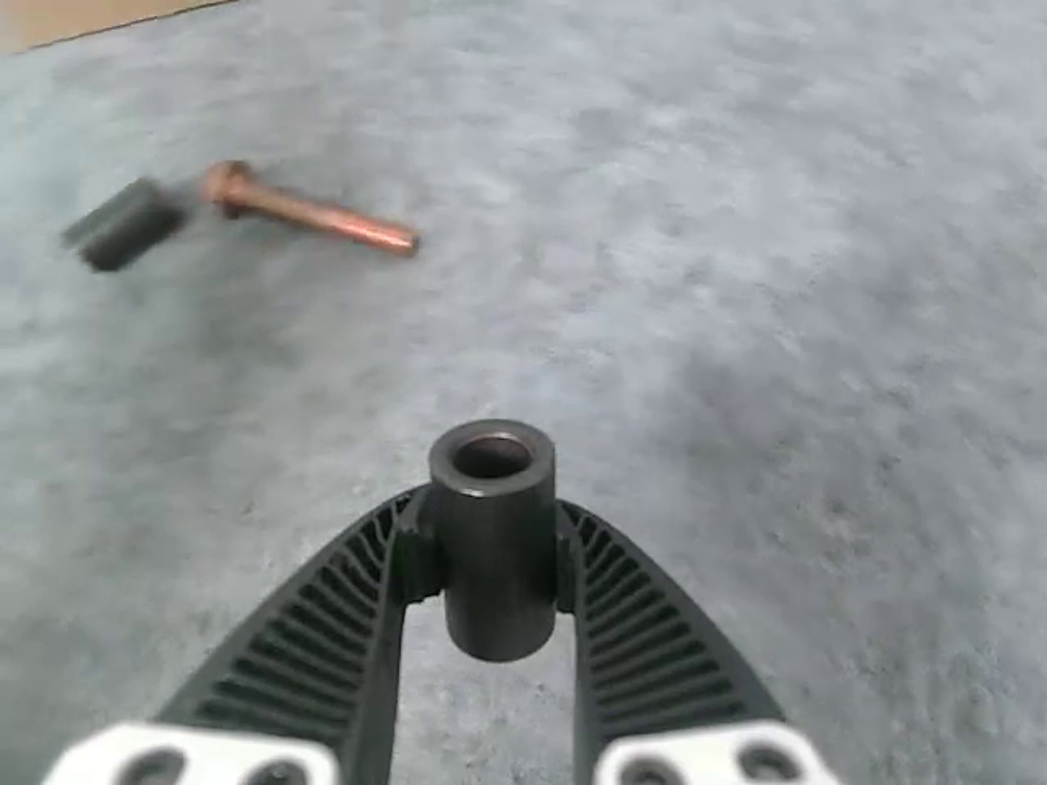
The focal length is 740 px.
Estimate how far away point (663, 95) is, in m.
0.261
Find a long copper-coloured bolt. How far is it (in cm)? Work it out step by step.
Pixel: (231, 183)
Endpoints: (204, 177), (401, 254)
Size in pixels = sqrt((401 - 204)**2 + (254 - 177)**2) = 212 px
Actual size ~ 7.1 cm
Depth = focal length * actual size / size in pixels = 740 * 7.1 / 212 = 24.8 cm
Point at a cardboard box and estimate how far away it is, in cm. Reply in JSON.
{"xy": [38, 31], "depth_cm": 29.1}
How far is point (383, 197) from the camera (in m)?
0.262
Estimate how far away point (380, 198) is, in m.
0.262
